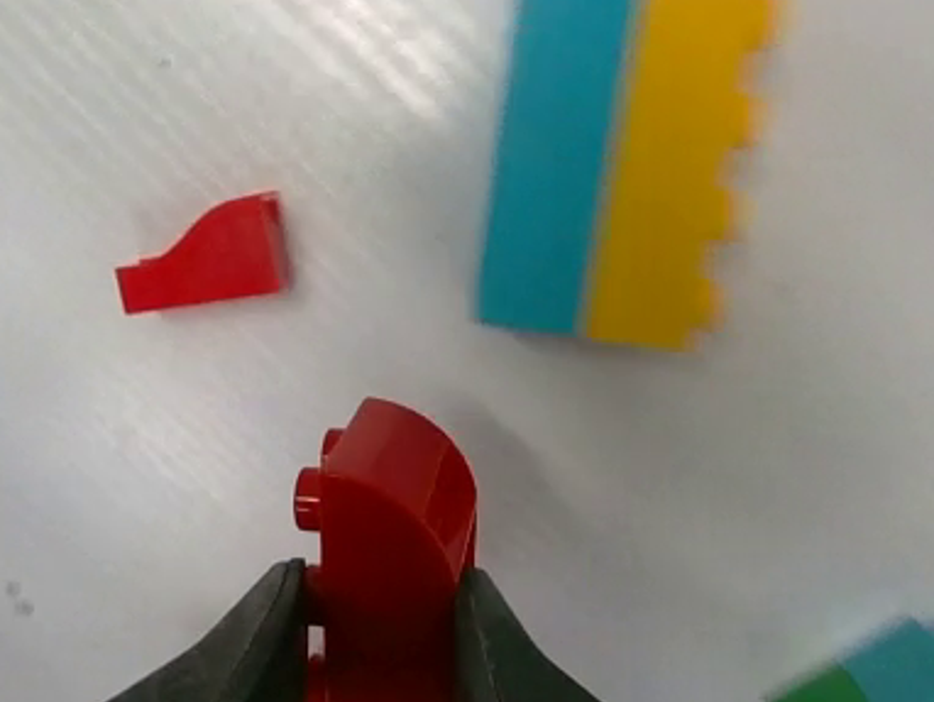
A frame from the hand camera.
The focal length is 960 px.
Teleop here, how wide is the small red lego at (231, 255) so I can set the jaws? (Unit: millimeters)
15 millimeters
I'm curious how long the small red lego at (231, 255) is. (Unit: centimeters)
2.8 centimeters
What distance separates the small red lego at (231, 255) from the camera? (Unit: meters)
0.181 meters
